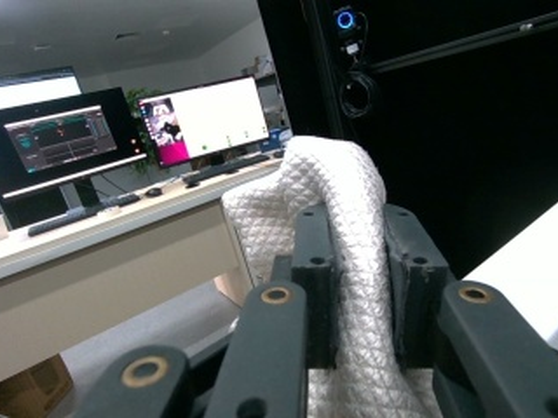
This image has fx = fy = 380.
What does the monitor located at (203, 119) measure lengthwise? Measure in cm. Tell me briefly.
Along its longest axis, the monitor located at (203, 119) measures 57.3 cm.
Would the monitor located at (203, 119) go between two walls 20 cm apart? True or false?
false
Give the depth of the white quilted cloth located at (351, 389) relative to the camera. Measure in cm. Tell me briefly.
The depth of the white quilted cloth located at (351, 389) is 8.0 cm.
